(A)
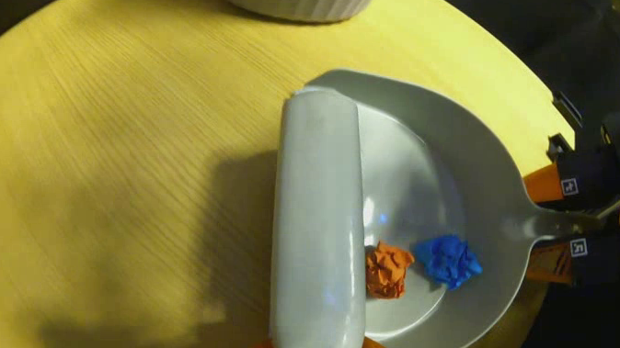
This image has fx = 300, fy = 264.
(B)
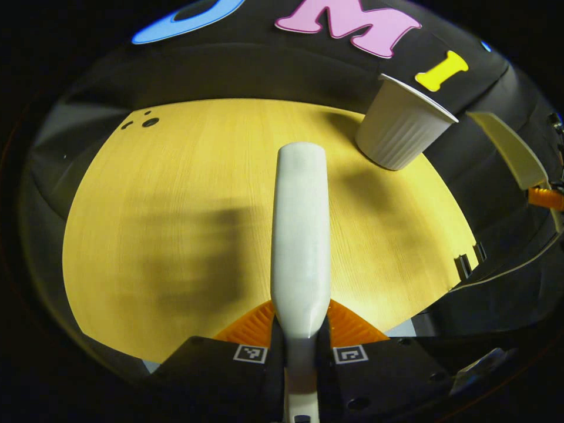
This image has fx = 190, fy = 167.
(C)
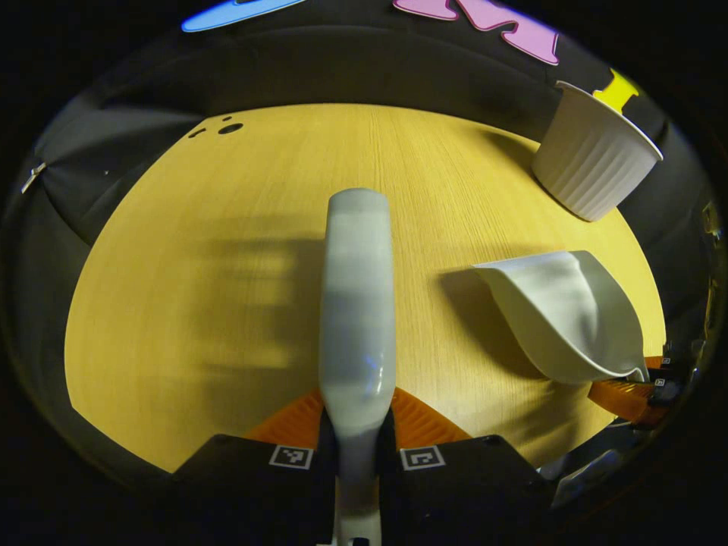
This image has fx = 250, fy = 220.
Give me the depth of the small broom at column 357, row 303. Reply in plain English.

That's 11.0 centimetres.

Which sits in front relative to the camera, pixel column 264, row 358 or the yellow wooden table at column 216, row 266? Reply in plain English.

I'd say pixel column 264, row 358.

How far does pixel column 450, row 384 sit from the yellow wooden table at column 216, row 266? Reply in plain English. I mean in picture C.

I get 22.1 centimetres.

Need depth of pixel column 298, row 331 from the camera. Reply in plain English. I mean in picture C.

The camera is 16.5 centimetres from pixel column 298, row 331.

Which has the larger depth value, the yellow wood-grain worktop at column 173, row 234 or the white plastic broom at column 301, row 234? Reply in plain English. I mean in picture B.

The yellow wood-grain worktop is the farther one.

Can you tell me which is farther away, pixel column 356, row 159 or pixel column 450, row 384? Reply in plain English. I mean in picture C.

Pixel column 356, row 159, I'd say.

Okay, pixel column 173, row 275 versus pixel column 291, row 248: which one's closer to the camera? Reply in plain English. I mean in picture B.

Pretty sure it's pixel column 291, row 248.

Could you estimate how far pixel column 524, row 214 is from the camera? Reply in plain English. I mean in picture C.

Pixel column 524, row 214 sits about 25.6 centimetres away.

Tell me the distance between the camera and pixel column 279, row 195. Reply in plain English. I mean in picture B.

About 12.3 centimetres from the camera.

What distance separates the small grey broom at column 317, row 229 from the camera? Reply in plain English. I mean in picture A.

Depth: 11.1 centimetres.

